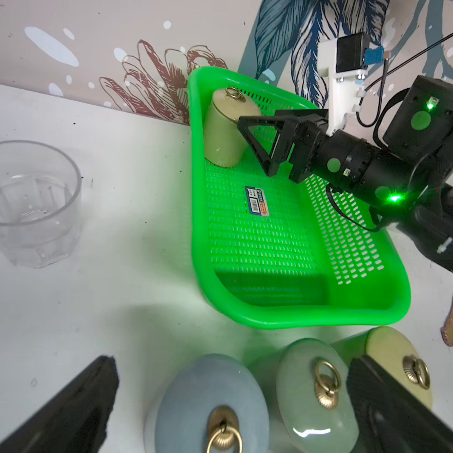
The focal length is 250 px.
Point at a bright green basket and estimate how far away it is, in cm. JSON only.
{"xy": [292, 268], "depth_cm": 36.9}
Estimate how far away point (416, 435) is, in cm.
6.3
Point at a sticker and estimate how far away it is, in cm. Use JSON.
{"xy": [255, 194], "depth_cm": 42.2}
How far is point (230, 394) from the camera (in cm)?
17.5
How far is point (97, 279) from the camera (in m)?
0.268
